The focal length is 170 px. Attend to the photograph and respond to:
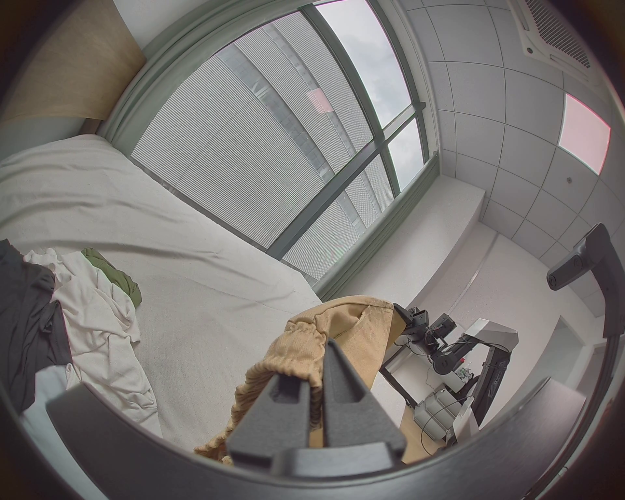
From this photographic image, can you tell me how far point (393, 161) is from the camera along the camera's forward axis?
5.802ft

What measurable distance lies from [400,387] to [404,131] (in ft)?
11.159

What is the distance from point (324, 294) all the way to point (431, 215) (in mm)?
1815

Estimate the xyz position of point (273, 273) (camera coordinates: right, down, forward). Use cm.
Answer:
(-26.2, 15.8, 113.1)

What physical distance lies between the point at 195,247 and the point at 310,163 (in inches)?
44.90

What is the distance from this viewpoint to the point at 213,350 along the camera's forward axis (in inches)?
13.01

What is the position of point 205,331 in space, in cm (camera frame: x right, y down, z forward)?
(-27.1, 20.7, 35.9)

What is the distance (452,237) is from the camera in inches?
69.60

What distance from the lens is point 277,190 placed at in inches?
52.20

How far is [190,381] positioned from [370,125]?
2.089m

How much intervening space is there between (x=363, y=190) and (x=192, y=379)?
6.230ft

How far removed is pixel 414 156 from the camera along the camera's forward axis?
6.348 ft

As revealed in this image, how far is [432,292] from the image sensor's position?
218.7cm

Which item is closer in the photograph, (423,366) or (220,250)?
(220,250)

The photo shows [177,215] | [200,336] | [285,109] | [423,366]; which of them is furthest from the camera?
[423,366]

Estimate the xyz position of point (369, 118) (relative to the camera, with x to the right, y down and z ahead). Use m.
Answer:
(0.566, -1.291, 1.347)

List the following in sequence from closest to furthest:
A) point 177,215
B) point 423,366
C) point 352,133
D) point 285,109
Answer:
point 177,215 < point 285,109 < point 352,133 < point 423,366

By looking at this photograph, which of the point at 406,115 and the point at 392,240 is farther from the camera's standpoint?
the point at 392,240

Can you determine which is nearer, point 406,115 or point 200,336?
point 200,336

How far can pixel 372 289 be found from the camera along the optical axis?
6.672ft

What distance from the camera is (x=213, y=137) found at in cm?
86.5

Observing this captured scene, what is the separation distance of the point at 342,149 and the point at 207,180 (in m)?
1.193

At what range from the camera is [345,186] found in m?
1.499
